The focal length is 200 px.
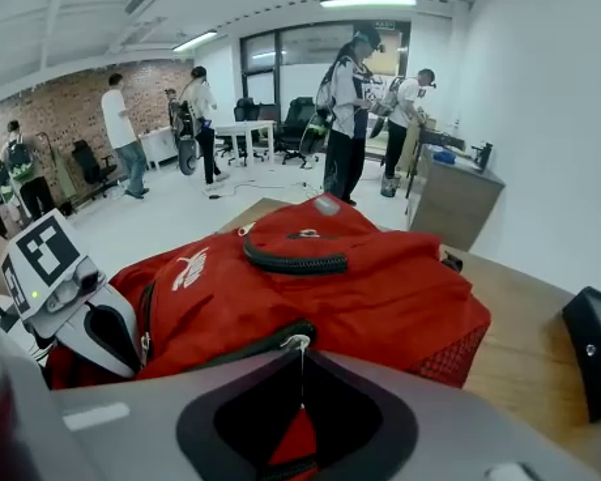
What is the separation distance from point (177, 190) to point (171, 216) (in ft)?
2.62

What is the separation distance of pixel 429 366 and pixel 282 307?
108 mm

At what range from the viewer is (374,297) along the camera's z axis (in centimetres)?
12.7

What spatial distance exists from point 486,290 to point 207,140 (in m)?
2.73

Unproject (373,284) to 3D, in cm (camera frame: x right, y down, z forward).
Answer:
(5.1, 3.1, 13.2)

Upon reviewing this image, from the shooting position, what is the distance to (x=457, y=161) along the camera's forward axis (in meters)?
1.07

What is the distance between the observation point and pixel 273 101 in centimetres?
404.0

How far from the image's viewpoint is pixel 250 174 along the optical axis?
2974 mm

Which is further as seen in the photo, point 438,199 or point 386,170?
point 386,170

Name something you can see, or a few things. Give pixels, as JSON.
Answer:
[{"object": "metal zipper slider", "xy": [298, 345]}]

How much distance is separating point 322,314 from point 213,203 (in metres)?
2.44

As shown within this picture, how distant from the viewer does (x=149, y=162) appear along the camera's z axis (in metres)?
3.67

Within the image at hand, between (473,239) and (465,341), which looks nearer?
(465,341)

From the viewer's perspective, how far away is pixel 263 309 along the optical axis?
118 millimetres

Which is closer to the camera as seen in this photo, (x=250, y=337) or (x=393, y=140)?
(x=250, y=337)

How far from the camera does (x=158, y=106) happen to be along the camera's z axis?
12.325ft

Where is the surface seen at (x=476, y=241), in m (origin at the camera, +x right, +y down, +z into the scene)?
(1.205, -0.018, 1.084)

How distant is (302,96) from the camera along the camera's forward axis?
370.0 cm
